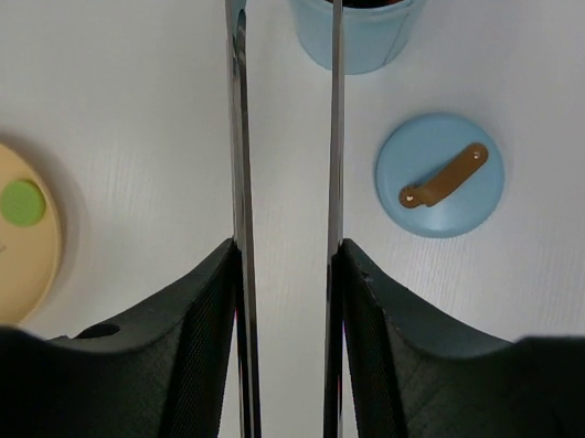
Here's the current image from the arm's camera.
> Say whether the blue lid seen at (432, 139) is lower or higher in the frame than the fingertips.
The blue lid seen at (432, 139) is higher in the frame.
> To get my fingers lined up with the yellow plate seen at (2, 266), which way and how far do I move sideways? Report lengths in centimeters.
Should be 28.7 centimeters to the left.
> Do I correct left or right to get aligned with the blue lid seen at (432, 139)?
Confirmed: right.
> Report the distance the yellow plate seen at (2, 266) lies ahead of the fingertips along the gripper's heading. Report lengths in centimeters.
About 13.0 centimeters along the axis.
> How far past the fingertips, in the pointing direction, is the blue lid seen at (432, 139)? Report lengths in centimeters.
The blue lid seen at (432, 139) is 18.4 centimeters ahead.
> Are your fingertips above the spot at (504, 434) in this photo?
Yes.
